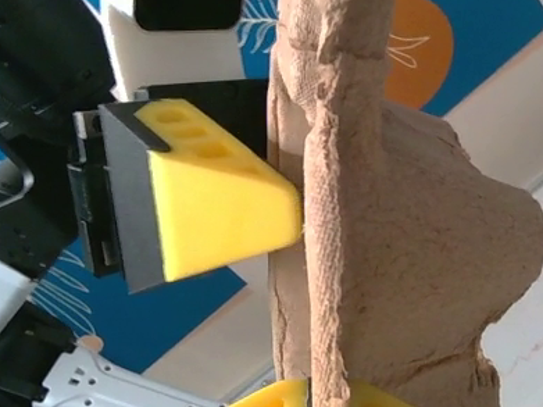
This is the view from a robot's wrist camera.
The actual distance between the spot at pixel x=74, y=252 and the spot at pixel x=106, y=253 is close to 57 cm.
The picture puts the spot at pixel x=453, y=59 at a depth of 68 cm.
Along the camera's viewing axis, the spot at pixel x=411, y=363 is 9 cm out.
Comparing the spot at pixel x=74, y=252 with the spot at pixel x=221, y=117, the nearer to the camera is the spot at pixel x=221, y=117.
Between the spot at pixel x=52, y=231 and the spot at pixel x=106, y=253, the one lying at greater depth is the spot at pixel x=52, y=231.
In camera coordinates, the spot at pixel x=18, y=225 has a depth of 30 cm.
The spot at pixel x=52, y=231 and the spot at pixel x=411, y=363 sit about 25 cm from each other.
